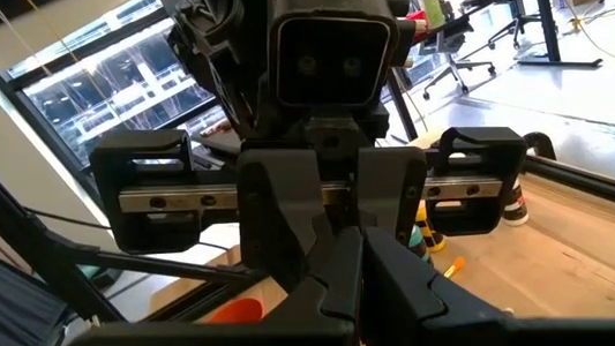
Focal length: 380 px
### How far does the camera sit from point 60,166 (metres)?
3.268 metres

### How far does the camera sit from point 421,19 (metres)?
2.232 metres

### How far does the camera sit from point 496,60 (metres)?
3.468 metres

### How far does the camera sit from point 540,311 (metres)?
0.383 metres

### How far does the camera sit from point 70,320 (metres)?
2.991 metres

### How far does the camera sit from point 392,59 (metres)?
0.166 metres

